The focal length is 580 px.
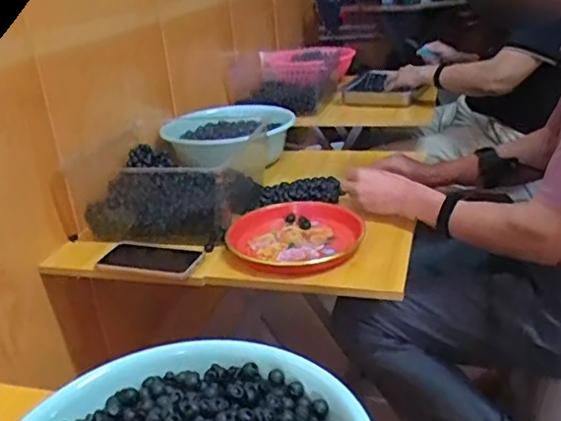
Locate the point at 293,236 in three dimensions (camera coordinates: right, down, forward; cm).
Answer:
(2.2, 4.3, 97.4)

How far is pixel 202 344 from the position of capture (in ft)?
1.920

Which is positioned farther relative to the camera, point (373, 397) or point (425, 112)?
point (425, 112)

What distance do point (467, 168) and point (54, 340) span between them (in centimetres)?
82.3

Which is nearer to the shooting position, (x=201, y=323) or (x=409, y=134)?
(x=201, y=323)

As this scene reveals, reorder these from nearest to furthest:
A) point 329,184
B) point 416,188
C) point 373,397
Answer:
1. point 416,188
2. point 329,184
3. point 373,397

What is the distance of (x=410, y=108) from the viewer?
1.608 metres

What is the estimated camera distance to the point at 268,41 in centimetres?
198.8

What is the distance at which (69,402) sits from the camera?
20.97 inches

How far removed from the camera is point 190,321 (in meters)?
1.138

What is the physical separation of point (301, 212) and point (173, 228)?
0.221 meters

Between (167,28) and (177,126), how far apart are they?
231 mm

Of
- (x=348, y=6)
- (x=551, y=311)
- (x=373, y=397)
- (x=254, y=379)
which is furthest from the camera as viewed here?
(x=348, y=6)

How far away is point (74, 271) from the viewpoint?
94.2 centimetres

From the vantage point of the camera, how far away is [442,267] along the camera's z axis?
1043 mm

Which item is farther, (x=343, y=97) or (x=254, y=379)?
(x=343, y=97)

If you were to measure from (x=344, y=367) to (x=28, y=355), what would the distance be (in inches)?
26.43

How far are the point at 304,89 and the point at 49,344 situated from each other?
1.054 m

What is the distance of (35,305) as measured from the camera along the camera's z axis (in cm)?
98.0

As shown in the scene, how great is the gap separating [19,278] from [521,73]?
116.6cm

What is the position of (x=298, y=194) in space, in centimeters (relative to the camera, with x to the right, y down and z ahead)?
(3.4, -3.0, 109.4)

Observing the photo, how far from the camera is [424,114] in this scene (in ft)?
5.423

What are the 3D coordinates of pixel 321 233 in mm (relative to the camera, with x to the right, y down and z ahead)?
(68, 39, 978)
